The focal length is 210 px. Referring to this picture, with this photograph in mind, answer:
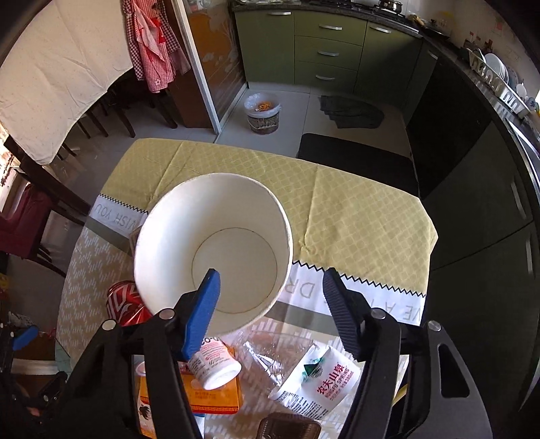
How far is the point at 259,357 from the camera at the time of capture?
0.23 m

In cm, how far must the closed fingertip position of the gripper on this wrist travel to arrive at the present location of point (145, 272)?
15.8

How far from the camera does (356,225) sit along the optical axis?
1.041 ft

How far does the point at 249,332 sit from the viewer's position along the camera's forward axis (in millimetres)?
265

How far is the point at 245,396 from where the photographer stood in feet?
0.69

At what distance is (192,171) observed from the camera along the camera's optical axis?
383mm

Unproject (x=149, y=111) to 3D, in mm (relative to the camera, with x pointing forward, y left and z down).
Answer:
(1733, 1317, -1188)

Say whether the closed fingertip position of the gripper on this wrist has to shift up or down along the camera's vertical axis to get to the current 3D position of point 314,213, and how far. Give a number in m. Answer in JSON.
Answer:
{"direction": "up", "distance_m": 0.048}

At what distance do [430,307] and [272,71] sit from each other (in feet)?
6.54

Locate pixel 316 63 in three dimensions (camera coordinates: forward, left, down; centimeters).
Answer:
(125.4, -36.3, -123.7)

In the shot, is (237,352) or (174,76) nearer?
(237,352)

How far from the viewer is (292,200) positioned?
343 mm

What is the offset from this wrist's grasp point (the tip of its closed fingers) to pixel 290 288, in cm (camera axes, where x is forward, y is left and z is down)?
(15.9, -2.8, 6.2)

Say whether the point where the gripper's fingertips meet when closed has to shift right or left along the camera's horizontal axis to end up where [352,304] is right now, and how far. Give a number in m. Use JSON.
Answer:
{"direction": "right", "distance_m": 0.034}

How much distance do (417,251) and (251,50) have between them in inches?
69.53

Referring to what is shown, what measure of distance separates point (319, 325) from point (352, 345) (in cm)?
22.6

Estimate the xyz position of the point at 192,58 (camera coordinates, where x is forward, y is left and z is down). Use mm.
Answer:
(780, 413, -859)

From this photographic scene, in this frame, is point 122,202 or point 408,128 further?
point 408,128

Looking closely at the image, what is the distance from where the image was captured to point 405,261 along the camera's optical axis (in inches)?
11.27

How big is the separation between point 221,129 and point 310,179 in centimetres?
132.7

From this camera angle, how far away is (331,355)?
0.21m

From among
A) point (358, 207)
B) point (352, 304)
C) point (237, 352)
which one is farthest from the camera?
point (358, 207)

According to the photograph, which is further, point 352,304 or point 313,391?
point 313,391

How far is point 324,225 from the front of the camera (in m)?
0.32

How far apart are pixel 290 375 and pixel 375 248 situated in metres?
0.23

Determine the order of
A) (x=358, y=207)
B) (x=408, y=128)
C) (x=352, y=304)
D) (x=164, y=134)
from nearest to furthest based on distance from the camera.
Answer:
(x=352, y=304), (x=358, y=207), (x=408, y=128), (x=164, y=134)

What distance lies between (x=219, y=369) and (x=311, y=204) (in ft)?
0.91
